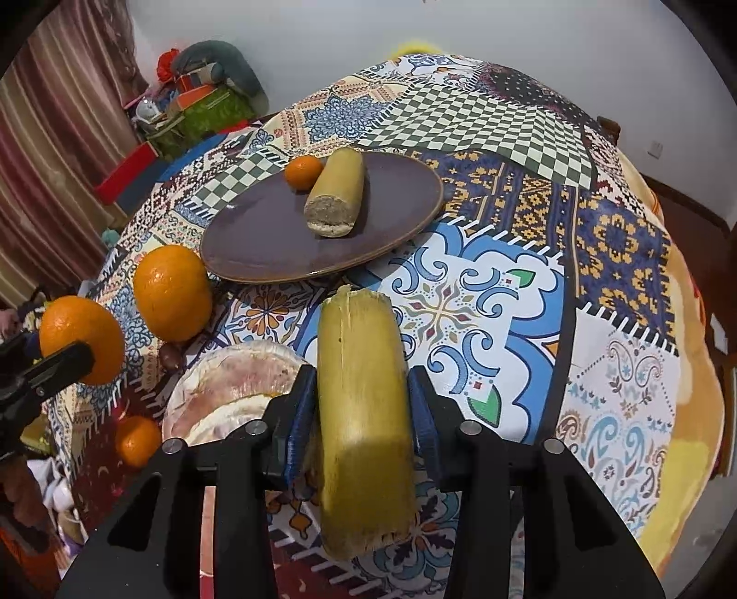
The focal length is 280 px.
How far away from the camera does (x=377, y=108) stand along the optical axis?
0.33 metres

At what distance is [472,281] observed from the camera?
0.14 meters

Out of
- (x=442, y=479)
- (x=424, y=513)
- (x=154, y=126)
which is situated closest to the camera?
(x=442, y=479)

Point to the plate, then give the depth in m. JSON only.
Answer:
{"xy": [258, 244], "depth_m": 0.205}

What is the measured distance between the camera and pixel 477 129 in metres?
0.26

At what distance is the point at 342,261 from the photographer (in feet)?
0.50

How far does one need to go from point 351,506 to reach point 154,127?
6.212ft

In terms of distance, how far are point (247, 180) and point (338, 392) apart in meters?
0.28

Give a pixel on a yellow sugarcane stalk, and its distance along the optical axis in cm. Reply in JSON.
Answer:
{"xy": [362, 415], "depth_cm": 9.3}

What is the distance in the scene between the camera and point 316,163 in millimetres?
239

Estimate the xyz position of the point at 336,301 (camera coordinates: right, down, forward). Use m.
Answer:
(-0.010, -0.002, 0.124)

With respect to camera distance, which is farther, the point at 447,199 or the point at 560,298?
the point at 447,199

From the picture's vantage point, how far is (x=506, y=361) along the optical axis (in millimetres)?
116

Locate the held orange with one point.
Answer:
(82, 335)

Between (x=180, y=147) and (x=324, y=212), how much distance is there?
63.83 inches

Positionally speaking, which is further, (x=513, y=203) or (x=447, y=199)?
(x=447, y=199)

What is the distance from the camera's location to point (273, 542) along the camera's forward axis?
0.09 m

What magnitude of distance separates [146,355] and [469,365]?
0.22 m

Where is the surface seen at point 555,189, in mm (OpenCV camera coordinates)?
(154, -91, 172)

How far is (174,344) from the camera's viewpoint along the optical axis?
167 mm
